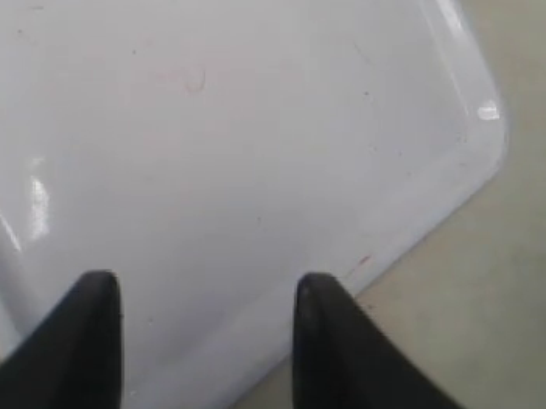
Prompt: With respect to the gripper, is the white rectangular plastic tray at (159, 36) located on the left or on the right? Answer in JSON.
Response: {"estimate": "left"}

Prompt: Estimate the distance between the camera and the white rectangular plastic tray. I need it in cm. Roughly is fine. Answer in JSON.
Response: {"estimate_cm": 26}

